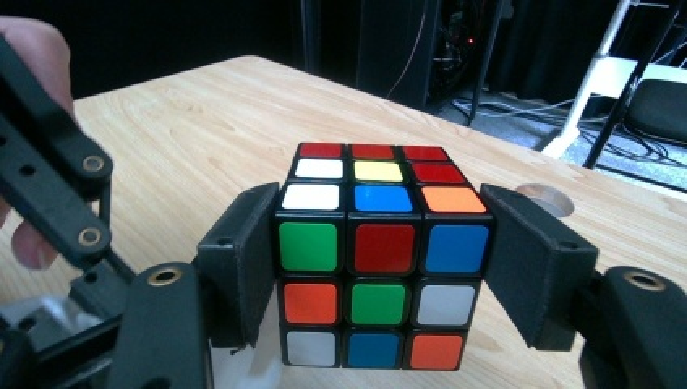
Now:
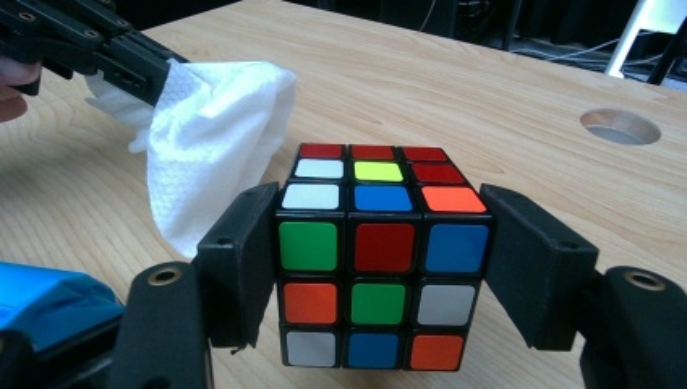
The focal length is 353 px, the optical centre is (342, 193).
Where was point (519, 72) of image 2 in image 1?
[470, 145]
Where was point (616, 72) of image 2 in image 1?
[573, 127]
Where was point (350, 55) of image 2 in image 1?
[328, 121]
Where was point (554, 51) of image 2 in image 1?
[520, 105]
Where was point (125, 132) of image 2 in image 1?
hidden
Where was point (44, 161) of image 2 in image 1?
hidden
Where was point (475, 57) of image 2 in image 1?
[435, 129]
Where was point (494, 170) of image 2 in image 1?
hidden
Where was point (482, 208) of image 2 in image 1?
on the gripper
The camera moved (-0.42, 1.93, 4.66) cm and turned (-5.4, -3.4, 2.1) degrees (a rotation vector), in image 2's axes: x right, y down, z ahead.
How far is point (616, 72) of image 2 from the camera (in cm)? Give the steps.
Match in image 1: (573, 127)
Lens distortion: small
Corrected for the turn = (573, 127) rotated by (5.4, 3.4, -2.1) degrees = (607, 79)
Parallax in x = 607 - 616 = -9 px, too small to triangulate
Depth: about 140.8 cm
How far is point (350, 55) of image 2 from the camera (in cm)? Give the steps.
Match in image 1: (328, 121)
Lens distortion: small
Corrected for the turn = (328, 121) rotated by (5.4, 3.4, -2.1) degrees = (346, 86)
Parallax in y = 86 - 55 = 31 px
Pixels from centre = 86 - 193 = -107 px
Depth = (focal length * move down - pixels from centre * move ahead) / parallax = (353 * 1.93 - (-107) * 4.66) / 31 = (681.29 - (-498.62)) / 31 = 1179.91 / 31 = 38.1 cm
